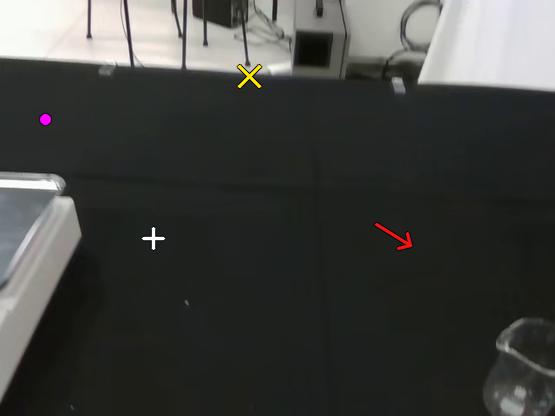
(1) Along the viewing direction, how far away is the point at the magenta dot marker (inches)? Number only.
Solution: 30.1
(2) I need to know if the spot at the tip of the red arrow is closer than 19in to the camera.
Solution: No.
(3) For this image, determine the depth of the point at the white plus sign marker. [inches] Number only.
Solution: 22.8
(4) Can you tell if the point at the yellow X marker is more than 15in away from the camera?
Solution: Yes.
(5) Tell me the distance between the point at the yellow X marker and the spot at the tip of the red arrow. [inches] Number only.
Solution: 18.5
